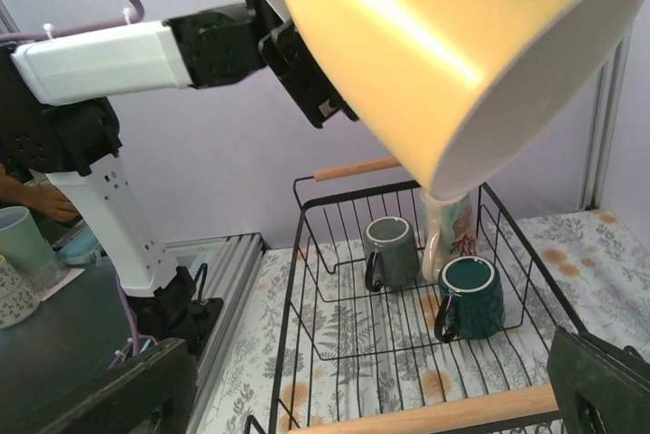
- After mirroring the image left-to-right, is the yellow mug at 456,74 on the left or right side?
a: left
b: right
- a
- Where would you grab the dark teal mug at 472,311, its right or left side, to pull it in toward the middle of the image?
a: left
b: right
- a
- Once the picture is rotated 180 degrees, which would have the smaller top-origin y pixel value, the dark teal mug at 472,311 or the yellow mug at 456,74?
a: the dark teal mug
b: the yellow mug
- a
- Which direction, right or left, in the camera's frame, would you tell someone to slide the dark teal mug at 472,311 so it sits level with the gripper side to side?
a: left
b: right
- a
